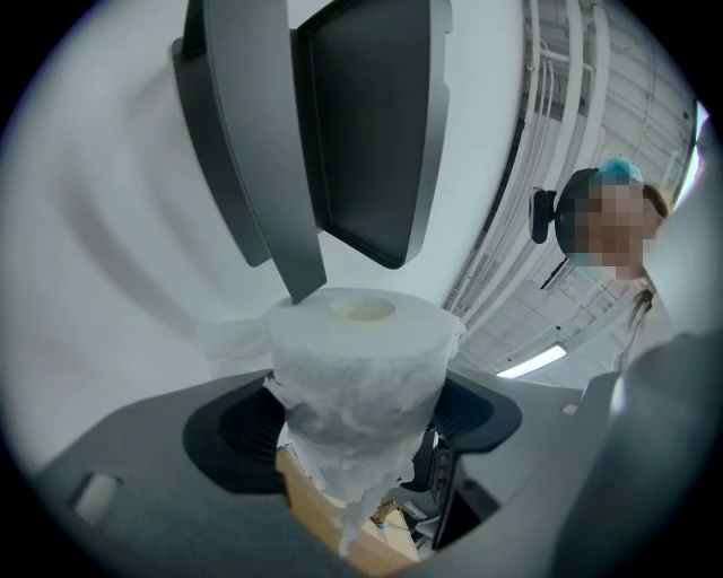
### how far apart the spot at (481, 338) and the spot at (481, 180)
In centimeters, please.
286.3

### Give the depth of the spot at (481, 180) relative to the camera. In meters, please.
0.575

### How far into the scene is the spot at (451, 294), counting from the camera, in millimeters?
2146

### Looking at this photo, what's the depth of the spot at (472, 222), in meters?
0.878

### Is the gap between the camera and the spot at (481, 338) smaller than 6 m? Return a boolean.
True

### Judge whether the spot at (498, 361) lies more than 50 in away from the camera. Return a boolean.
True

